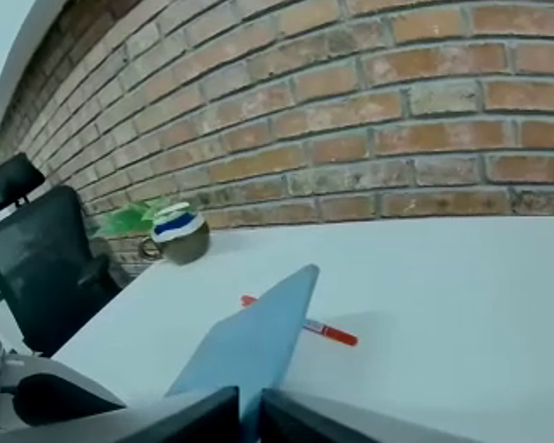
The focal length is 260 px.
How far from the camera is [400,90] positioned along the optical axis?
0.396 m

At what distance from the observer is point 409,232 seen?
1.132 ft

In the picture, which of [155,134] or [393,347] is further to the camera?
[155,134]

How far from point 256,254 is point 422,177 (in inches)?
12.72

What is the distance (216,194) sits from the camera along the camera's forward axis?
632 mm

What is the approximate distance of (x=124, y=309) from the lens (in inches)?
13.59

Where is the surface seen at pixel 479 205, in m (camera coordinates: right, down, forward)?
(0.364, -0.040, 0.414)

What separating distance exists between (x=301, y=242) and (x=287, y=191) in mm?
189

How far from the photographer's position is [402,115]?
41.2 centimetres

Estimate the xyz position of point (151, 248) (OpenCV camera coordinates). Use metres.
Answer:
(-0.236, 0.046, 0.454)

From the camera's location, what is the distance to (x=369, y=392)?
161 mm

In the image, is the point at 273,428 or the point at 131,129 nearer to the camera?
the point at 273,428

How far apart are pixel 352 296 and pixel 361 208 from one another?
0.282 metres

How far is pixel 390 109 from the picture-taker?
1.363 ft

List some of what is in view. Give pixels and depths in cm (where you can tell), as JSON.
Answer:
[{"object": "folder", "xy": [264, 328]}, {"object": "black office chair", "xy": [36, 261], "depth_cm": 77.3}]

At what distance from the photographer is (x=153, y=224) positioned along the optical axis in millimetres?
406

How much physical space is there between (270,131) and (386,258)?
1.107ft

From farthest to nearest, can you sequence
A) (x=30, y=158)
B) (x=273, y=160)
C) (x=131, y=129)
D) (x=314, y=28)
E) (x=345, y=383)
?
(x=30, y=158) → (x=131, y=129) → (x=273, y=160) → (x=314, y=28) → (x=345, y=383)
